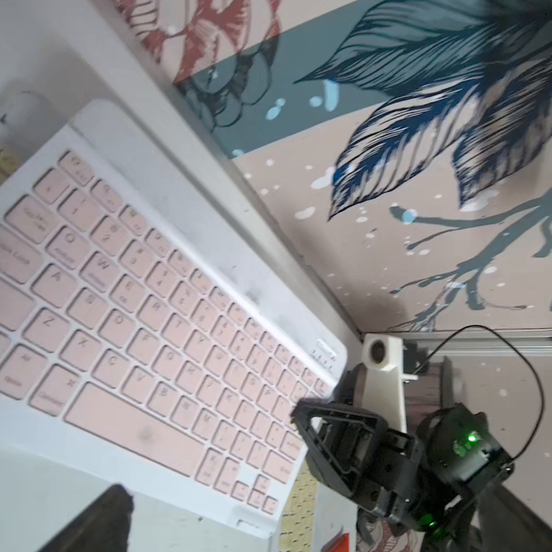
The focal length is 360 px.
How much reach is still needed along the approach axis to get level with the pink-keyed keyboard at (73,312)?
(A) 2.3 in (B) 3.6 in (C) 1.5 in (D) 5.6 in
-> B
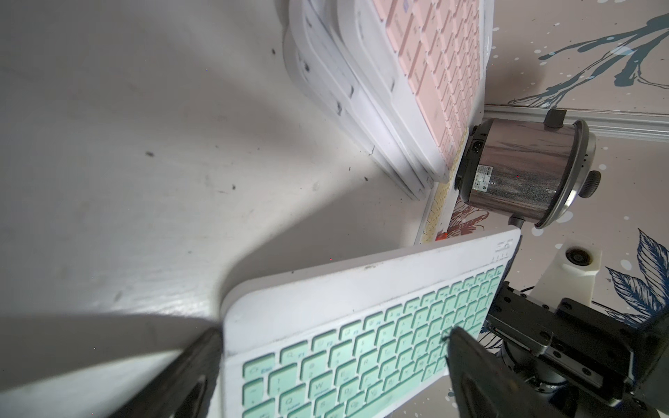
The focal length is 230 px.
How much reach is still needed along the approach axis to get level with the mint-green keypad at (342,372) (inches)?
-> 0.7 in.
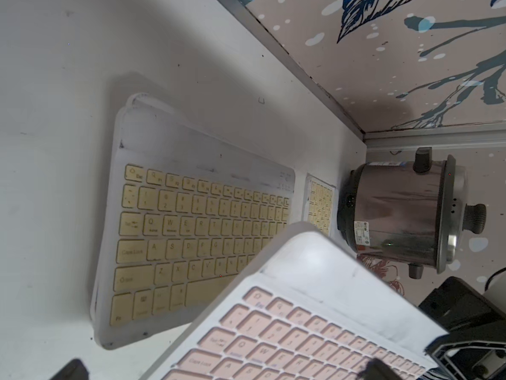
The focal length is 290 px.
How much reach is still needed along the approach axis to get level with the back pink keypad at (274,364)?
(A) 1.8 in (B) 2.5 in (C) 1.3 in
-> A
